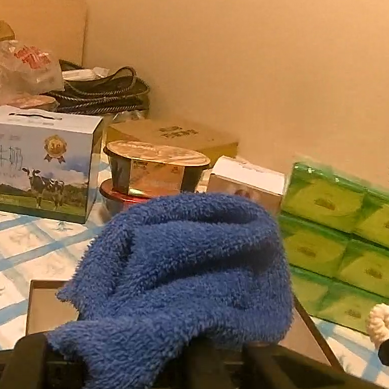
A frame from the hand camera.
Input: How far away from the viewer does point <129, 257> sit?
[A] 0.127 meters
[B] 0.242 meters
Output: A
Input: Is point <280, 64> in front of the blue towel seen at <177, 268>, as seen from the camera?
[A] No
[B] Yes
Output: A
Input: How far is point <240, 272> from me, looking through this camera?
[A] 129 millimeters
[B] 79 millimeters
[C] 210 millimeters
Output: A
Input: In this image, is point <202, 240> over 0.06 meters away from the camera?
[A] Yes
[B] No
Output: A
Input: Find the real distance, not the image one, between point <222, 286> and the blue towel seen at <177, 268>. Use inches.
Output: 0.6 inches
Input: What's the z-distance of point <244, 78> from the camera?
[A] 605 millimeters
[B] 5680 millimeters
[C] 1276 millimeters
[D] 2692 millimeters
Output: C
